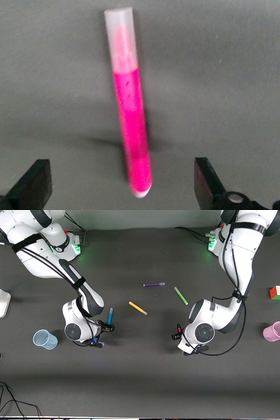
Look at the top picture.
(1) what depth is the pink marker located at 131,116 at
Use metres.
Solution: about 0.169 metres
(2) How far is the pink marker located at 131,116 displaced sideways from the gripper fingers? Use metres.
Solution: right: 0.005 metres
